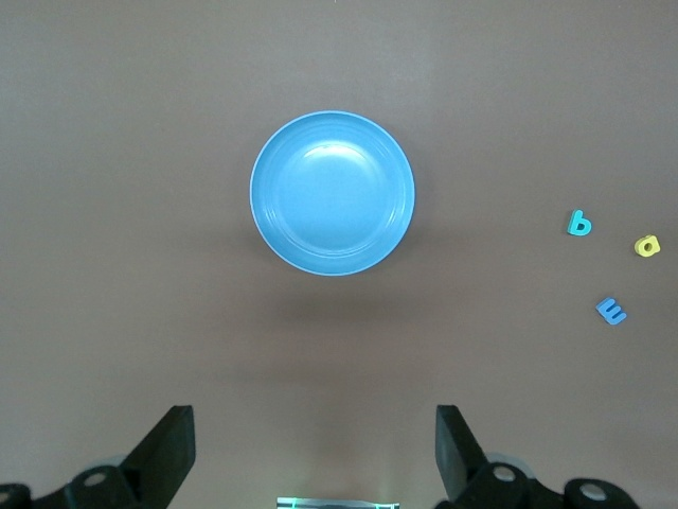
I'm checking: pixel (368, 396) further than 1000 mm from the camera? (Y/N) N.
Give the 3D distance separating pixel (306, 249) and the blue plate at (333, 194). Around 77 mm.
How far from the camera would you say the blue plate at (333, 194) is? Around 510 mm.
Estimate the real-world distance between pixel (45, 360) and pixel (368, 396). Around 467 mm.
